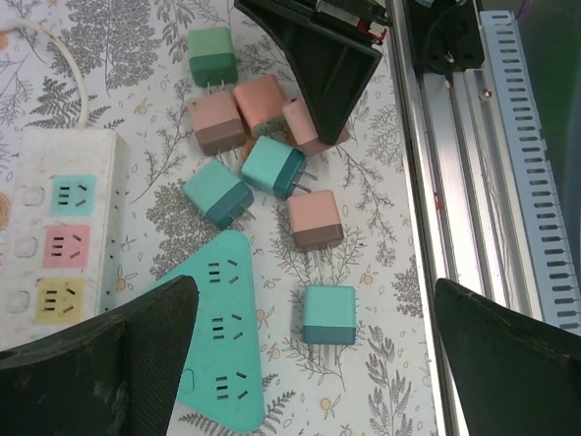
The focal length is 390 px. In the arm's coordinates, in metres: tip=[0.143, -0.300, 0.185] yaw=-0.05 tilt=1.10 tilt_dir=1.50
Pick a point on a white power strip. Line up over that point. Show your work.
White power strip: pixel (60, 261)
Going straight down, the gripper lands at: (311, 306)
Error right in the picture: about -0.194 m
Error up in the picture: about 0.033 m
Picture right, in the arm's axes = (cos(yaw), sin(yaw)) = (cos(-0.05), sin(-0.05)) = (0.999, -0.050)
Picture up, in the arm's axes = (-sin(yaw), cos(yaw)) = (0.050, 0.999)
Move = error right * picture right + error up * picture up = -0.194 * (0.999, -0.050) + 0.033 * (0.050, 0.999) = (-0.192, 0.043) m
New position = tip + move = (0.143, -0.300) + (-0.192, 0.043) = (-0.049, -0.257) m
Distance to move = sqrt((-0.192)^2 + 0.043^2) = 0.197 m
Lined up already (within 0.02 m)? 0.197 >= 0.02, so no
